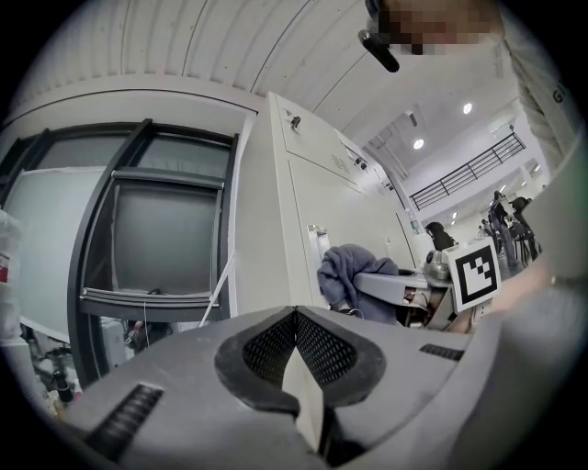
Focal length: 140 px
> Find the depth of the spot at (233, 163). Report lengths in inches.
41.4 in
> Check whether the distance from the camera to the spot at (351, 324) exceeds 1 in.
yes
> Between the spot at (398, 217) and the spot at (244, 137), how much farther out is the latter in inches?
14.4 in
